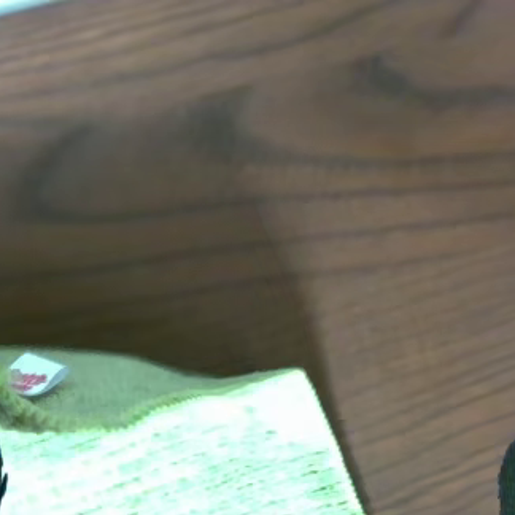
Suppose the cloth near [177, 469] gets bumped leftward in the photo. Does that move it toward the centre?
Answer:
No.
Is the small white tag near [35, 372] closest to the right or left edge of the photo?
Answer:
Left.
